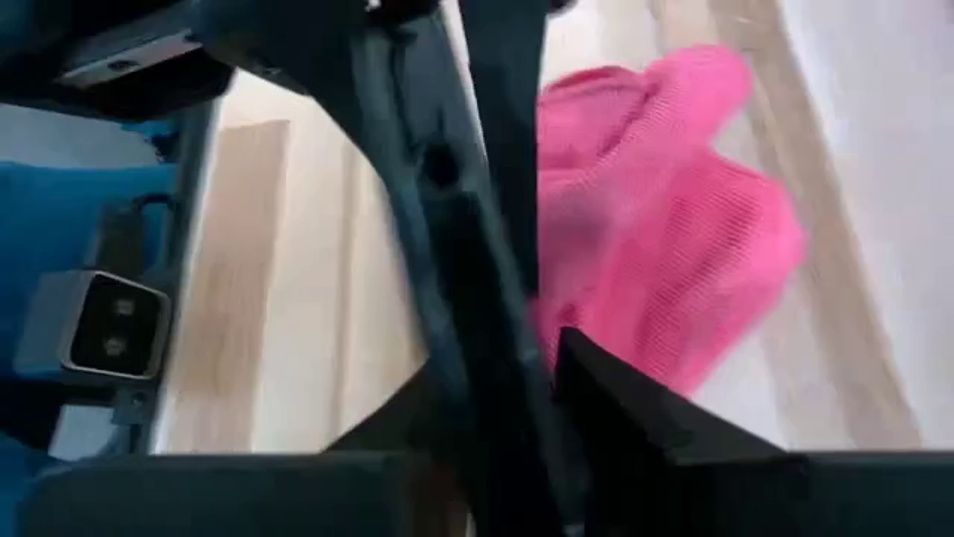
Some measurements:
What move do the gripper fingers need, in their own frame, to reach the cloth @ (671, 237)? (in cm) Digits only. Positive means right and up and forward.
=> [6.0, 0.5, 7.1]
